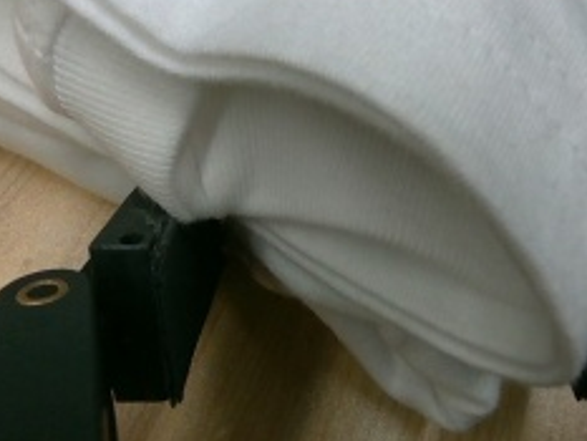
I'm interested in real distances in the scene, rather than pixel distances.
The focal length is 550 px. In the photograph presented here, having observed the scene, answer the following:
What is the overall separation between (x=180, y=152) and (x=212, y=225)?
0.066ft

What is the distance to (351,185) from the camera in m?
0.07

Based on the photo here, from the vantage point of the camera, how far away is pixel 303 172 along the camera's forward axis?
0.224 feet

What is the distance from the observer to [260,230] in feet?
0.25

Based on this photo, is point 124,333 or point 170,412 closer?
point 124,333

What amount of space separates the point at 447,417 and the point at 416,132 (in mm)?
49

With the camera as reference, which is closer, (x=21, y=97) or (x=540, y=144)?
(x=540, y=144)

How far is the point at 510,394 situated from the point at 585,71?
0.06 m

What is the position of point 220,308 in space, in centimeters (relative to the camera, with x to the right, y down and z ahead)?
(-1.4, 1.7, 10.5)

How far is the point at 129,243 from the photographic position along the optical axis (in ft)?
0.24

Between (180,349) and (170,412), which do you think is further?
(170,412)

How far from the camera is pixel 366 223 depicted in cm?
6.7

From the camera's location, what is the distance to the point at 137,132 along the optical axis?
72 mm

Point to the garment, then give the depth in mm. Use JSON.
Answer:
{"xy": [351, 76], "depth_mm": 54}

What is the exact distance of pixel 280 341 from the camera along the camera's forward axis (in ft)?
0.34

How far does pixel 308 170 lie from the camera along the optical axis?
0.07 metres

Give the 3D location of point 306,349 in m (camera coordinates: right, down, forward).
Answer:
(0.002, 0.023, 0.102)
